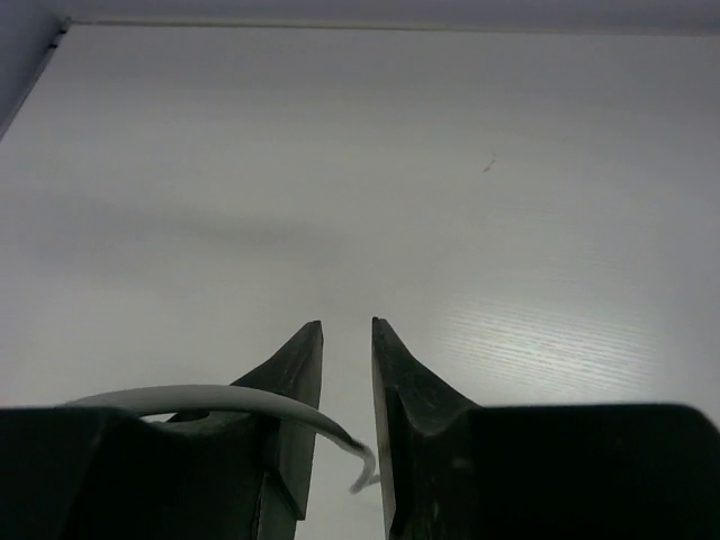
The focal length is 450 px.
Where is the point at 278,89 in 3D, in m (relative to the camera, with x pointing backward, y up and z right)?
(-0.541, 0.225, -0.102)

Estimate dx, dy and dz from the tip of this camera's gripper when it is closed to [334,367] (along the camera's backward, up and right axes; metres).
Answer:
(-0.249, -0.065, -0.019)

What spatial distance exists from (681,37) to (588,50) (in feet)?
0.299

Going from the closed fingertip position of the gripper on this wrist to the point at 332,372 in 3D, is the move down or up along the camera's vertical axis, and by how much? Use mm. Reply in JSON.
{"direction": "down", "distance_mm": 69}

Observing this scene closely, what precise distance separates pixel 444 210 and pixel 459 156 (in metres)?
0.065

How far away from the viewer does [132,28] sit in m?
0.641

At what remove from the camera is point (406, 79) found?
1.675 feet

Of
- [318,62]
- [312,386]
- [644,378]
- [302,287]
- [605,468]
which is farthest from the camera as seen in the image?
[318,62]

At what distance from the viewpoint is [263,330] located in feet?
1.388

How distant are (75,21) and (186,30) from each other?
0.672 ft

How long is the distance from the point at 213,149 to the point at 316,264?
0.207 m

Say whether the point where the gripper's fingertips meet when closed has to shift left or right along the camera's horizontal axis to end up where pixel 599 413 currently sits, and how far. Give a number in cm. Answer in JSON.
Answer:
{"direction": "right", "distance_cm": 2.3}

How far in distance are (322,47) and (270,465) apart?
1.919 ft

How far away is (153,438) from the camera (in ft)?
0.116

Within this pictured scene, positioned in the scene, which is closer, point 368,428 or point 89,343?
point 368,428

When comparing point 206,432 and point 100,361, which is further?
point 100,361

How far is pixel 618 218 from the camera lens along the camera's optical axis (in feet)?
1.321

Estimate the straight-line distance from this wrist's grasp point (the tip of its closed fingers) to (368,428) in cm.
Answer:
25.0

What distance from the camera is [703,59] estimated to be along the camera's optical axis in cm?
45.1

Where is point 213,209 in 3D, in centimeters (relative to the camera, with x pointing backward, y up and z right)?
(-48.8, 7.0, -16.4)

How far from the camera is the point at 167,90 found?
0.575 m

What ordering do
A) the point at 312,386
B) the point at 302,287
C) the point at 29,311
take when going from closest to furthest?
the point at 312,386, the point at 302,287, the point at 29,311

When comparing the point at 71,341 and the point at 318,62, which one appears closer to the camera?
the point at 71,341

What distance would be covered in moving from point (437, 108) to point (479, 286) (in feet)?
0.696

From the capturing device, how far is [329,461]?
1.207ft

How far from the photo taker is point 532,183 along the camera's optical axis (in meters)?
0.431

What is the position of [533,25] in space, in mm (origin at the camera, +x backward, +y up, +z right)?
(-509, 287, 199)
